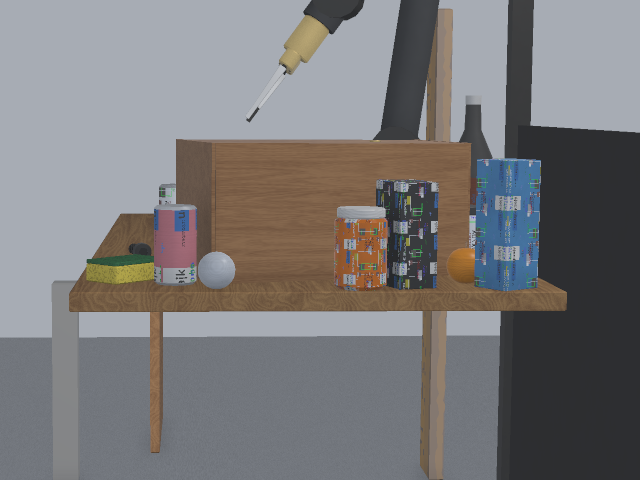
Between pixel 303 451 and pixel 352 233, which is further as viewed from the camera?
pixel 303 451

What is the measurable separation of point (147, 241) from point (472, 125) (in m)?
0.71

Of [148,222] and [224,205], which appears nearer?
[224,205]

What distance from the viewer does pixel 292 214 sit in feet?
7.06

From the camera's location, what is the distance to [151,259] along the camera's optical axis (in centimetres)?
214.9

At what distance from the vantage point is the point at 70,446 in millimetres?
4169

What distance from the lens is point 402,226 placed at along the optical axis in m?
2.07

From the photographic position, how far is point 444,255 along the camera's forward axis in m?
2.26

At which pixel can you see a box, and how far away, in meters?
(410, 231), 2.073 meters

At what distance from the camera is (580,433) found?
2.97 metres

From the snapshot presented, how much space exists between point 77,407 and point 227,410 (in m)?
1.10

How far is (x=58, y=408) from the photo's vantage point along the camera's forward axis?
4154 millimetres

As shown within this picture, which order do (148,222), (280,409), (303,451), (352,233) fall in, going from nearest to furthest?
1. (352,233)
2. (148,222)
3. (303,451)
4. (280,409)

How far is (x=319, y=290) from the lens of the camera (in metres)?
2.06

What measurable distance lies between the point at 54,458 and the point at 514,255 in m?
2.46

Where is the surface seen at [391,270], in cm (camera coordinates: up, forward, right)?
(-4.7, 209.9, 11.1)

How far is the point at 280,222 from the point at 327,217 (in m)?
0.08

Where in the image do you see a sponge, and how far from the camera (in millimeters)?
(120, 269), 2098 millimeters

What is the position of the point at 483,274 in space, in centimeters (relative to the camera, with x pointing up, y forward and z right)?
(-5.3, 210.5, 25.4)
